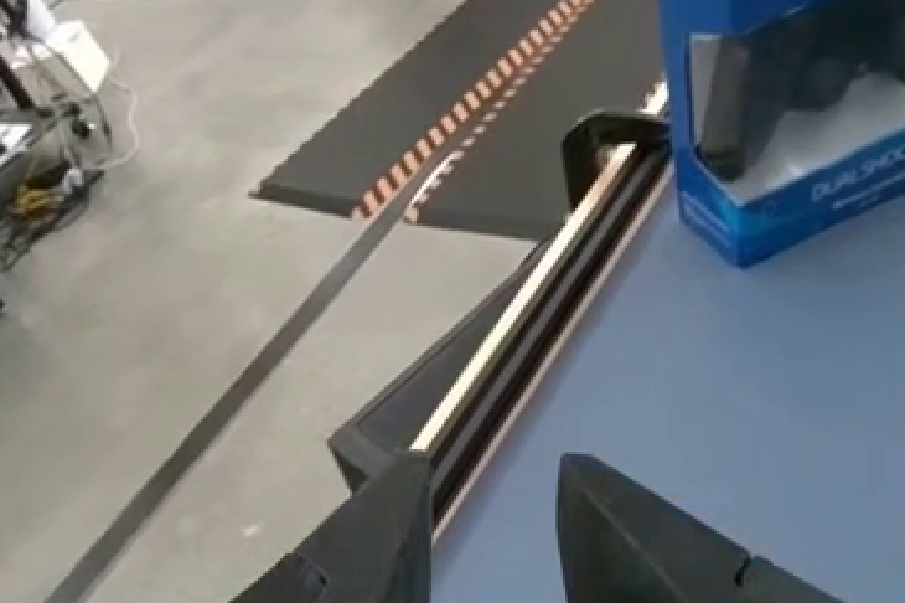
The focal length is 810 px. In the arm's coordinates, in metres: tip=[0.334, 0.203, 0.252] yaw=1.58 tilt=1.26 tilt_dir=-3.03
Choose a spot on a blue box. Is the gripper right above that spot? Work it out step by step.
Blue box: pixel (826, 65)
Spot straight below the gripper: below the picture
Offset right in the picture ~ 0.186 m
Offset up in the picture ~ 0.381 m
Picture right, in the arm's axes = (cos(yaw), sin(yaw)) = (cos(1.58), sin(1.58)) = (-0.009, 1.000)
Picture up, in the arm's axes = (-sin(yaw), cos(yaw)) = (-1.000, -0.009)
Move = offset right * picture right + offset up * picture up = 0.186 * (-0.009, 1.000) + 0.381 * (-1.000, -0.009) = (-0.383, 0.183) m
New position = tip + move = (0.334, 0.203) + (-0.383, 0.183) = (-0.049, 0.386) m
Distance to move = sqrt((-0.383)**2 + 0.183**2) = 0.424 m
Lined up (within 0.02 m)? 0.424 >= 0.02, so no
